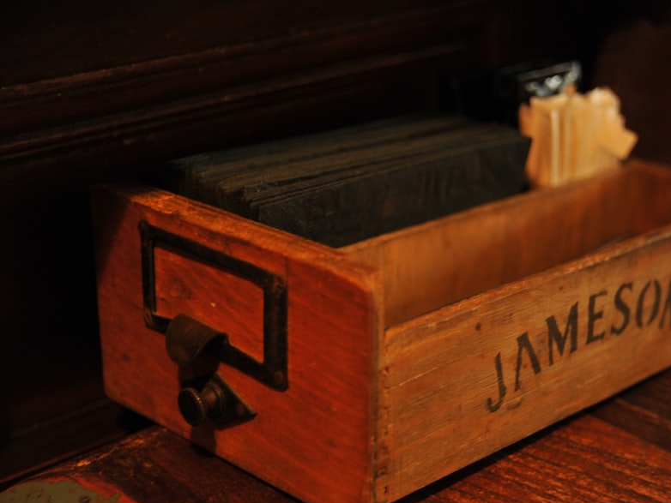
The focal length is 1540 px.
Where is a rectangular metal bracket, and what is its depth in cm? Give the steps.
Position in the image: (239, 270)
Opposite edges: (138, 227), (286, 356)
Size in pixels = √((286 - 138)² + (356 - 227)²) = 196 px
True size ≈ 9.1 cm
Depth = focal length · true size / size in pixels = 1540 · 9.1 / 196 = 71.5 cm
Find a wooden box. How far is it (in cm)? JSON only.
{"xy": [417, 321], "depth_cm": 70.3}
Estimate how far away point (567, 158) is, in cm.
91.8
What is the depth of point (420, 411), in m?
0.715
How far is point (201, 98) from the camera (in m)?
0.825
